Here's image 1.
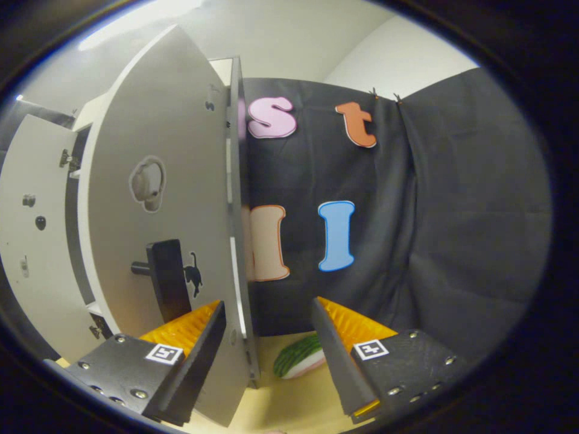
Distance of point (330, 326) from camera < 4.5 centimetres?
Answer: No.
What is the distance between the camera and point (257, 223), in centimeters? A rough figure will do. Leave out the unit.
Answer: 70
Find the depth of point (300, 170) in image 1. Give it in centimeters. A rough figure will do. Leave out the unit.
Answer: 73
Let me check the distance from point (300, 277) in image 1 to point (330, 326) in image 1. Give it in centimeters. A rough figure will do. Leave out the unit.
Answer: 69
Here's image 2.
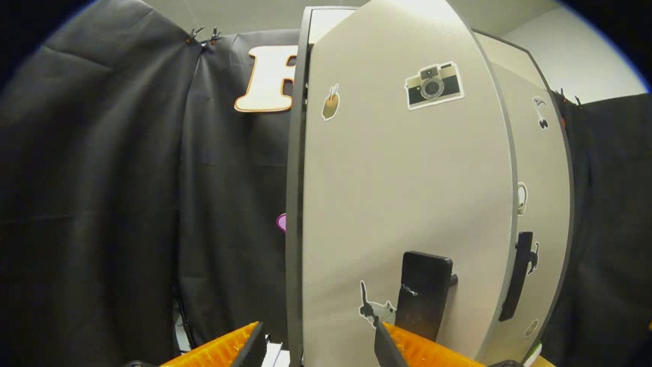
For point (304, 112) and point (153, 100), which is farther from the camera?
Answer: point (153, 100)
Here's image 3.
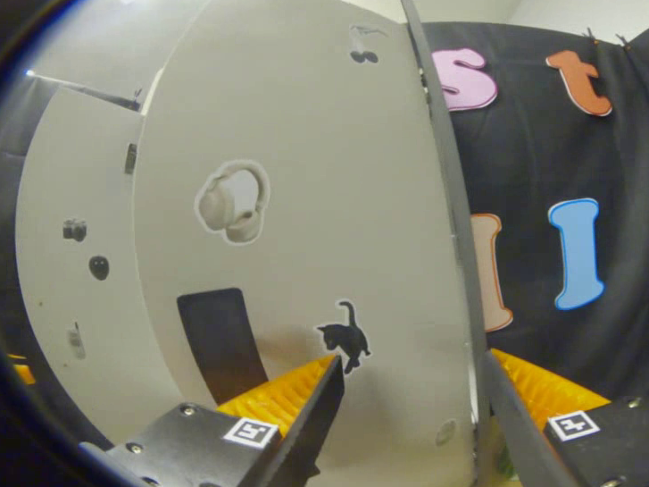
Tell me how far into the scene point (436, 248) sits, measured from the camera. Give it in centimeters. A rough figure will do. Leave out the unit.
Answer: 24
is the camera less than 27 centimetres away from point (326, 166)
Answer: Yes.
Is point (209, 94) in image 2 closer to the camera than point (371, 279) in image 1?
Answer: Yes.
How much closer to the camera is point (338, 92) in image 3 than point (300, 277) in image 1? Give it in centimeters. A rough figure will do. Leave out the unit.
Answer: 54
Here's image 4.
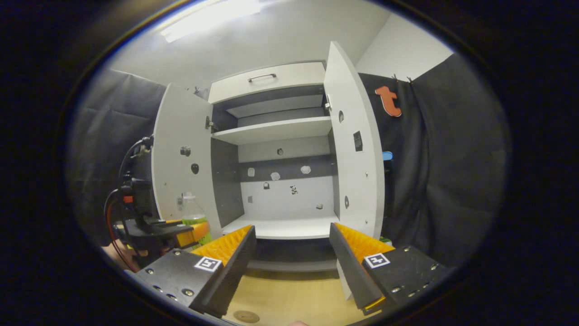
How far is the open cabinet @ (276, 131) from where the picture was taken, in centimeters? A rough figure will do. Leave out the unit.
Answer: 55
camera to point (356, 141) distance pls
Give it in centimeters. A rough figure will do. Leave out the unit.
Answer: 24
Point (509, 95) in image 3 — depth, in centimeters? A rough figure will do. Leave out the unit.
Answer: 53
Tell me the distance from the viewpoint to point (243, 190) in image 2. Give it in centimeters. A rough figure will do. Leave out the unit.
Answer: 64
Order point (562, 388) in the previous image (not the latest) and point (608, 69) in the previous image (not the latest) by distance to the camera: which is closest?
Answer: point (562, 388) in the previous image (not the latest)
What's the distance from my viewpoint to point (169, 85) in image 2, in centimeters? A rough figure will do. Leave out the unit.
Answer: 56
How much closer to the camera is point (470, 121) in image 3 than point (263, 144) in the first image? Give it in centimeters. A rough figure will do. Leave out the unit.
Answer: 13
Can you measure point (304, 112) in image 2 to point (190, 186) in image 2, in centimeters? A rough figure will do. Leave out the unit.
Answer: 47
